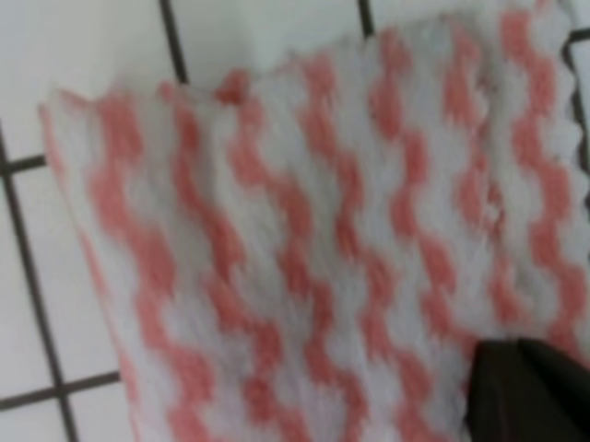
Input: Checking: how far is the point at (56, 272) from my camera right now? Use centimetres.
Output: 12 cm
Input: Measure the point at (55, 386) to the point at (501, 72), straight line. Use centimetres.
Output: 12 cm
Input: I need the actual distance from the point at (371, 131) to the point at (41, 370), not the on-screen one. Use centimetres.
Output: 9 cm
Input: How far away from the viewer does the point at (501, 72) sit? Use centimetres.
Output: 13 cm
Input: Length of the straight line joining the point at (54, 194) and the point at (206, 92)? Use centimetres.
Output: 4 cm
Input: Check whether the distance from the camera to the point at (55, 386) exceeds 20 cm.
Output: No
